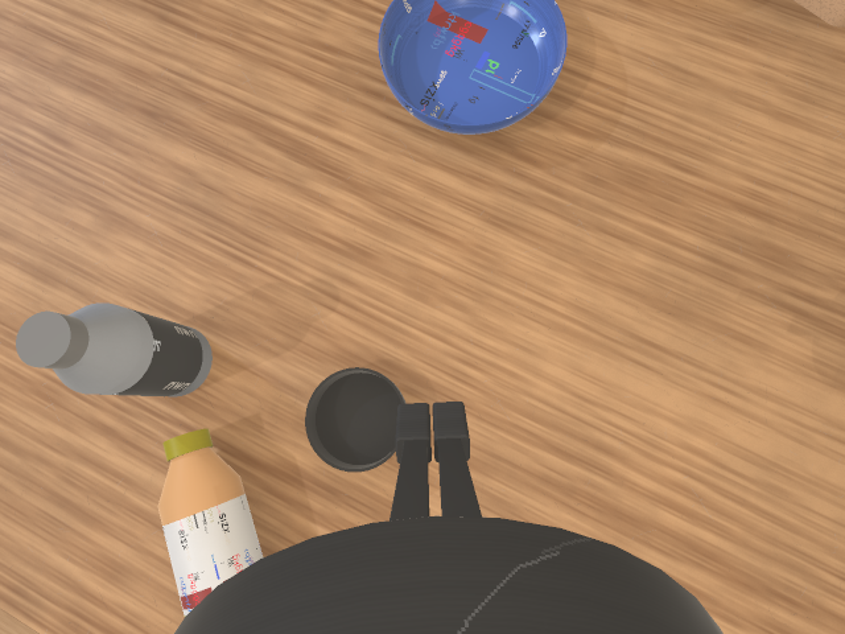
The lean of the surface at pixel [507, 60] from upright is 90 degrees.
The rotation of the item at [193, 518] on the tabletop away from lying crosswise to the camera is 70 degrees.
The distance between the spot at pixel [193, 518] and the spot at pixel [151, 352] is 10.9 cm.
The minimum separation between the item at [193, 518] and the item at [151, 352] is 3.4 cm.
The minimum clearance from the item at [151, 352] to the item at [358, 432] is 9.0 cm.
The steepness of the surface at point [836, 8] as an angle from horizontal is 90 degrees.
